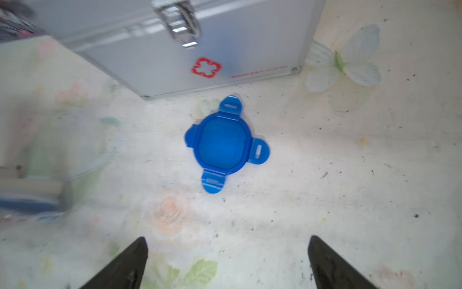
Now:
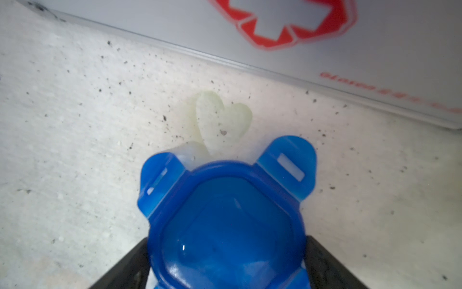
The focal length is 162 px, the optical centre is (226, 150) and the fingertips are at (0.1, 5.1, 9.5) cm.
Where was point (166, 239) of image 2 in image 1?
[199, 149]
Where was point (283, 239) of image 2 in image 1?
[239, 131]
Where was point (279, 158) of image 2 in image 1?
[225, 105]
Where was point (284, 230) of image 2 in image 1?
[239, 128]
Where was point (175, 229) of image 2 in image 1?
[201, 144]
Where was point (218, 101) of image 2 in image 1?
[207, 101]
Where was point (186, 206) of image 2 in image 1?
[204, 134]
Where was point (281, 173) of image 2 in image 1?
[228, 109]
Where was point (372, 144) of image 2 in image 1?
[266, 91]
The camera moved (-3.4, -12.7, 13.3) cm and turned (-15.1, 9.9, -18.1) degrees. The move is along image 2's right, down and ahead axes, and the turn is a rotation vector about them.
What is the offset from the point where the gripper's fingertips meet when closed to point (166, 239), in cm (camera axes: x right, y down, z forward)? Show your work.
In image 1: (199, 149)
Lens distortion: small
Corrected for the turn = (199, 149) rotated by (15.1, -9.9, 18.1) degrees = (176, 91)
Shift in y = 91 - 239 = -148 px
Pixels from centre = 91 - 150 = -59 px
Depth = (focal length * move down - pixels from centre * move ahead) / shift = (162 * (-12.7) - (-59) * 13.3) / (-148) = (-2057.4 - (-784.7)) / (-148) = -1272.7 / (-148) = 8.6 cm
Right of the camera ≈ -3.2 cm
Down from the camera ≈ 4.4 cm
From the fingertips = (right, down, depth) - fingertips = (-3.2, 4.4, 8.6) - (0.1, 5.1, 9.5) = (-3.3, -0.7, -0.9) cm
Is that point where the fingertips would close? maybe
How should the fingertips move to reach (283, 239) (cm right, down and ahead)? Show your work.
In image 1: (239, 131)
Lens distortion: small
Corrected for the turn = (239, 131) rotated by (15.1, -9.9, 18.1) degrees = (224, 87)
Shift in y = 87 - 239 = -152 px
Pixels from centre = 87 - 150 = -63 px
Depth = (focal length * move down - pixels from centre * move ahead) / shift = (162 * (-12.7) - (-63) * 13.3) / (-152) = (-2057.4 - (-837.9)) / (-152) = -1219.5 / (-152) = 8.0 cm
Right of the camera ≈ 2.8 cm
Down from the camera ≈ 4.1 cm
From the fingertips = (right, down, depth) - fingertips = (2.8, 4.1, 8.0) - (0.1, 5.1, 9.5) = (2.7, -1.0, -1.5) cm
Is that point where the fingertips would close? maybe
